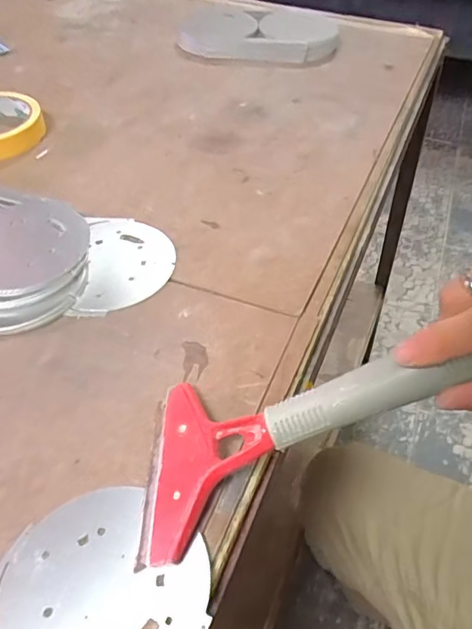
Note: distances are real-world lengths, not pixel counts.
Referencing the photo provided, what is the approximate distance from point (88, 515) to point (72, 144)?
368 mm

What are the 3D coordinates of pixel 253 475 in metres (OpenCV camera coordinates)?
(0.010, 0.089, 0.290)

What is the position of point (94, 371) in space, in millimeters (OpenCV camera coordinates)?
(-87, 35, 333)

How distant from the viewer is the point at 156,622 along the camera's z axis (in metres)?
0.238

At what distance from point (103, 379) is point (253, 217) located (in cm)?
18.8

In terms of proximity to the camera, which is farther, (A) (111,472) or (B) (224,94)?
(B) (224,94)

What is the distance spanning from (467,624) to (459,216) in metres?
1.295

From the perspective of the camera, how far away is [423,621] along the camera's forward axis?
1.477 feet

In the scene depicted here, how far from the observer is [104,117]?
1.834 feet

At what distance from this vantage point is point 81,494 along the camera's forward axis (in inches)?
11.05

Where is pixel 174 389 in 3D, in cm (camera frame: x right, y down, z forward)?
(-3.6, 4.4, 31.3)

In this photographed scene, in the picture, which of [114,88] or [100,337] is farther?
[114,88]

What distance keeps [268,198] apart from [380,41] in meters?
0.355

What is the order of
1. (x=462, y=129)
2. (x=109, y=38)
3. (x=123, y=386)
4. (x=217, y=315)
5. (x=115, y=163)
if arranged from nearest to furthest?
(x=123, y=386) < (x=217, y=315) < (x=115, y=163) < (x=109, y=38) < (x=462, y=129)

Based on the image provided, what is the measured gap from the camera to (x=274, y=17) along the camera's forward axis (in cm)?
67.2

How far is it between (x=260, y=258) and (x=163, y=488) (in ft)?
0.618

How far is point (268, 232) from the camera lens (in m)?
0.418

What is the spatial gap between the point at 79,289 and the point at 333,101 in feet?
1.143

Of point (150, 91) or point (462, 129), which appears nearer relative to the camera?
point (150, 91)

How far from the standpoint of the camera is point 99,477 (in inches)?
11.29

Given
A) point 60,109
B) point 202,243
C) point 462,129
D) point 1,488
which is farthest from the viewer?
point 462,129

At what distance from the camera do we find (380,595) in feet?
1.658

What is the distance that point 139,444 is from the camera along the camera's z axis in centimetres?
29.8
